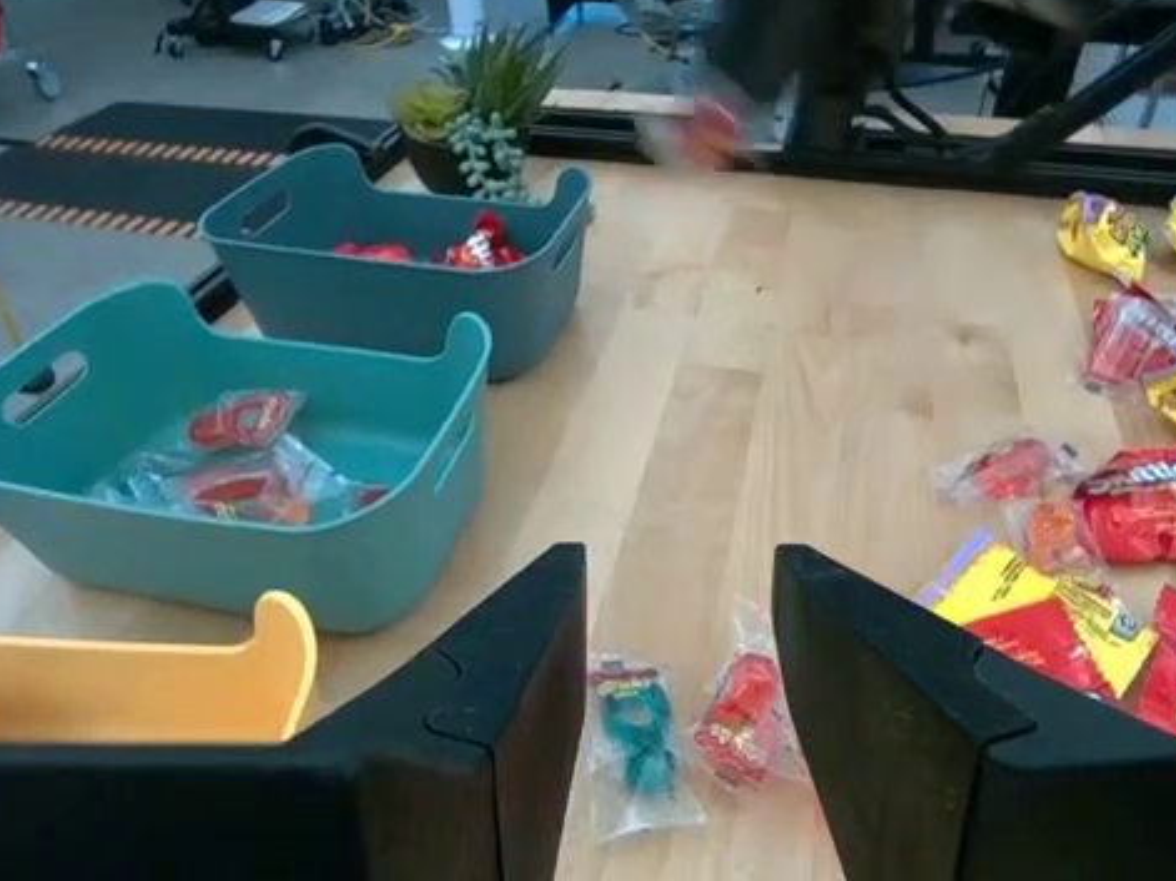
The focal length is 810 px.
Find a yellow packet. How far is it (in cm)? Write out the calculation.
Position in the image: (1099, 228)
Edges: (1062, 216), (1144, 254)
Size in pixels = sqrt((1144 - 1062)^2 + (254 - 216)^2) = 90 px
True size ≈ 5.9 cm
Depth = focal length * true size / size in pixels = 810 * 5.9 / 90 = 53.1 cm
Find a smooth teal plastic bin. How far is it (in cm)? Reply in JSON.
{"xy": [390, 420], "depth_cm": 40.7}
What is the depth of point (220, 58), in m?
3.93
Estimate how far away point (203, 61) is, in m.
3.90
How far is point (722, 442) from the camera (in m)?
0.42
